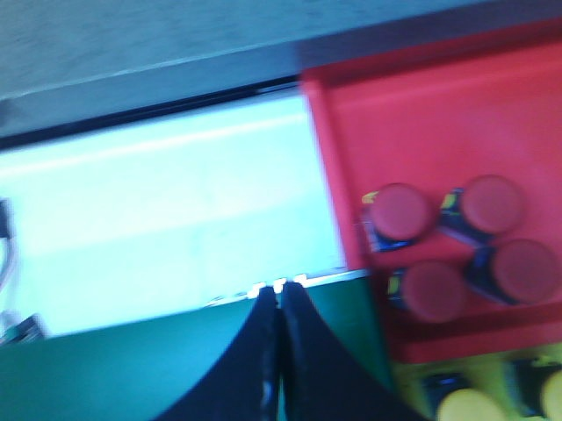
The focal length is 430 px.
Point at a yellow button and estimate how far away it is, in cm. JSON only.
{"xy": [465, 403], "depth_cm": 25.1}
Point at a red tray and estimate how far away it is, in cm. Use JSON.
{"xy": [442, 120], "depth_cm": 36.2}
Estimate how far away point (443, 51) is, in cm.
35.0
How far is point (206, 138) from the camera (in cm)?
38.7
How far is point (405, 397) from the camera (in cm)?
31.6
